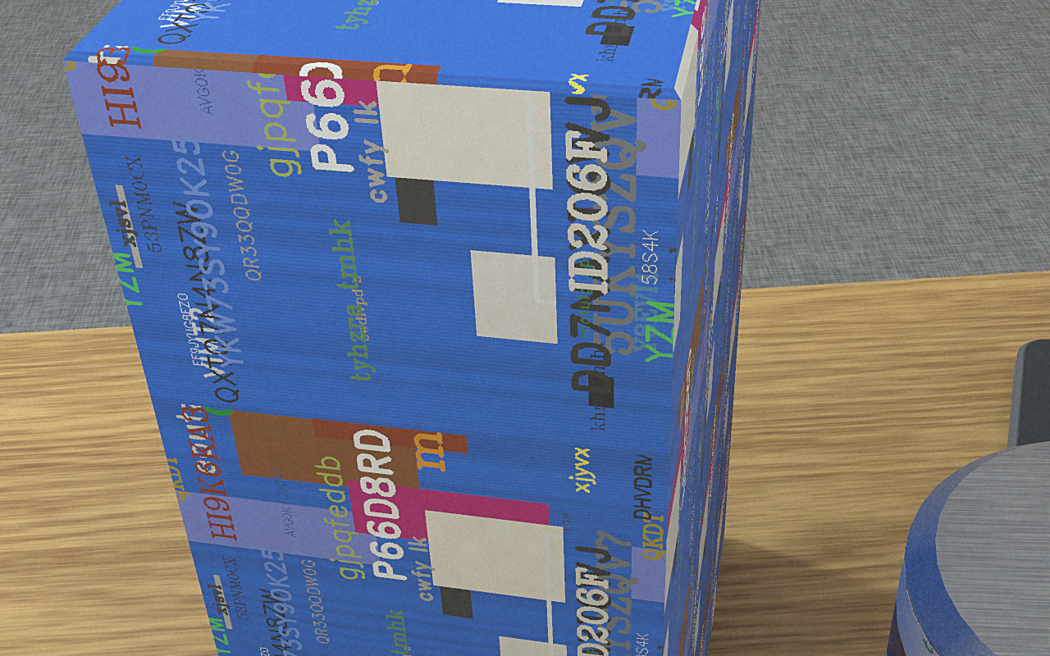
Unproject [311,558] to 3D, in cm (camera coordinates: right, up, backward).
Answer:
(-2.8, -3.0, -18.4)

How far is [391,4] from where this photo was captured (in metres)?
0.15

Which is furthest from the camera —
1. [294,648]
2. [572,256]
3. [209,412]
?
[294,648]

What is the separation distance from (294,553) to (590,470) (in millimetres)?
45

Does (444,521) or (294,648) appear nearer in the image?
(444,521)

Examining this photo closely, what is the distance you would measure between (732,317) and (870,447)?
0.13 meters

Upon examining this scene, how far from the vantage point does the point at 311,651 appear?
0.20m

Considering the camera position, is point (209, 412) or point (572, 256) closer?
point (572, 256)

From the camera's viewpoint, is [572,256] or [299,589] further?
[299,589]

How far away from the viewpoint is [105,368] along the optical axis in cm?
45.4

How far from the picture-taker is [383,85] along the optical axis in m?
0.14

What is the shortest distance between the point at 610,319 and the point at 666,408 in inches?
0.52

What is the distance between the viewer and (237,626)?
196 millimetres

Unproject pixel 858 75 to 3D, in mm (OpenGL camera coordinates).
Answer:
(510, 387, -2152)

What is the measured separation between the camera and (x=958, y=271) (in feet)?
5.70

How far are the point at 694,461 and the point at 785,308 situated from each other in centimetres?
26.4

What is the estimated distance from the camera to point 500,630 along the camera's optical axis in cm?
18.5

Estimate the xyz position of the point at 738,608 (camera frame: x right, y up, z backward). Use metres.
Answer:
(0.055, -0.073, -0.364)

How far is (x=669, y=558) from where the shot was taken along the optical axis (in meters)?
0.18

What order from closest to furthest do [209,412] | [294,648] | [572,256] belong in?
[572,256], [209,412], [294,648]

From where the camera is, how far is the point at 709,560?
0.982 feet

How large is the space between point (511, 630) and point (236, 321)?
2.21 inches

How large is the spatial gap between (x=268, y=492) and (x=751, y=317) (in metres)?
0.30
